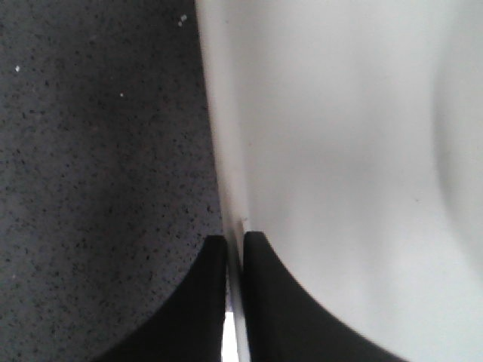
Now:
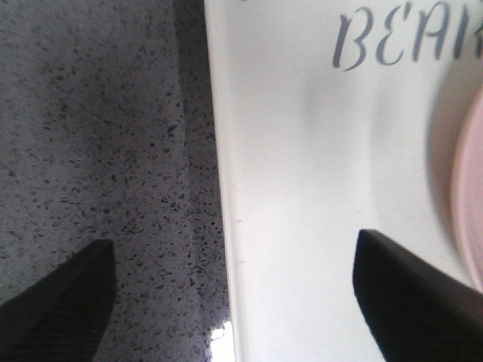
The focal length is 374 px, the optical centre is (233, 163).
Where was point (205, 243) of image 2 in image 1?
[132, 133]
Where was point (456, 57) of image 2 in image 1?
out of view
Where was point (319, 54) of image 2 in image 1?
out of view
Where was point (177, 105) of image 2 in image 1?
[97, 17]
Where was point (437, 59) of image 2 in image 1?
out of view
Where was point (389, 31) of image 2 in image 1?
out of view
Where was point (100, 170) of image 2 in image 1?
[35, 77]
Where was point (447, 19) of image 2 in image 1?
out of view
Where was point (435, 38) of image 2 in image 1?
out of view
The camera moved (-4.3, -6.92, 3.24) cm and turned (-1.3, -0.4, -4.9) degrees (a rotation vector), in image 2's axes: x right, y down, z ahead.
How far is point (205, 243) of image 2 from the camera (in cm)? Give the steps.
Match in image 1: (132, 133)
Lens distortion: small
Without the rotation = (132, 133) rotated by (1.3, 0.4, 4.9) degrees = (138, 116)
Disparity in y = 116 - 243 = -127 px
Pixels from centre = 116 - 163 = -47 px
Depth = (focal length * move down - pixels from centre * move ahead) / disparity = (374 * (-6.92) - (-47) * 3.24) / (-127) = (-2588.08 - (-152.28)) / (-127) = -2435.8 / (-127) = 19.2 cm
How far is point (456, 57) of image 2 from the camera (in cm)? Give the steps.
Match in image 1: out of view, so can't triangulate
Estimated depth ≈ 19.2 cm
